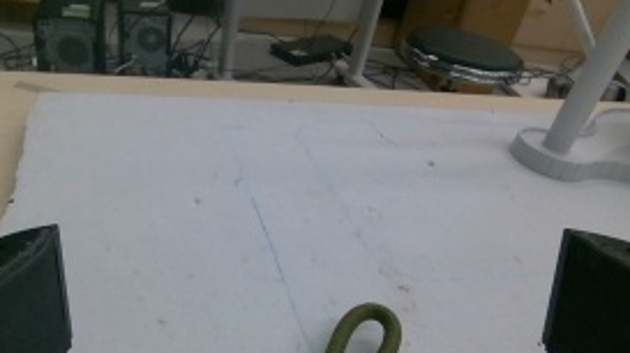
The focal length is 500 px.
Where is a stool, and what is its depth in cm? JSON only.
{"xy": [458, 54], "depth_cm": 125.0}
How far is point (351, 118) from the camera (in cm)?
40.8
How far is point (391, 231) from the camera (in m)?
0.292
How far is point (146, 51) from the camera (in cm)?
161.0
